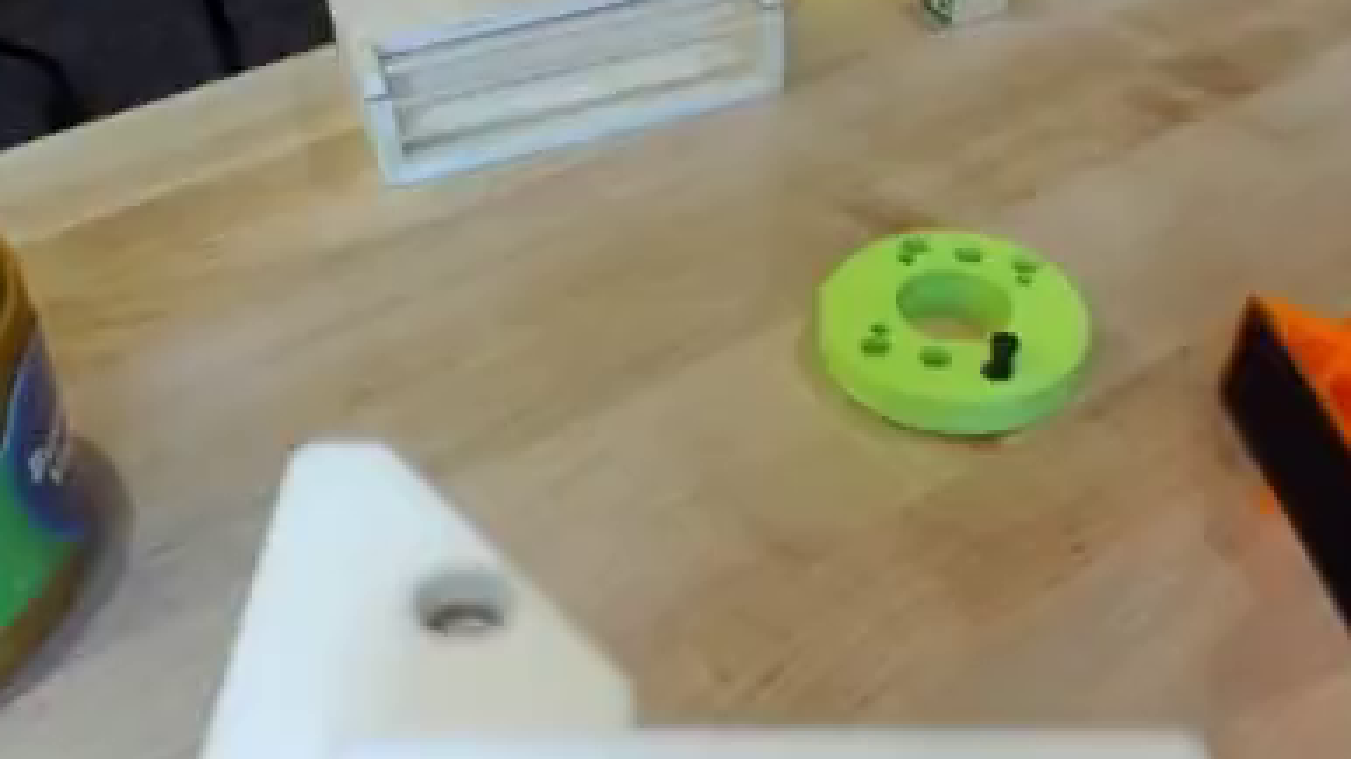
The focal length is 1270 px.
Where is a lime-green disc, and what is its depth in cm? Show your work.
Position in the image: (950, 313)
Endpoints: (817, 332), (1090, 332)
Size in pixels = 1090 - 817 = 273 px
Actual size ≈ 8.7 cm
Distance from the camera = focal length · actual size / size in pixels = 1270 · 8.7 / 273 = 40.5 cm
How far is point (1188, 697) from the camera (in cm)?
32.5
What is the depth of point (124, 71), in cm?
261.1
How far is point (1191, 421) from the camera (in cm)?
40.1
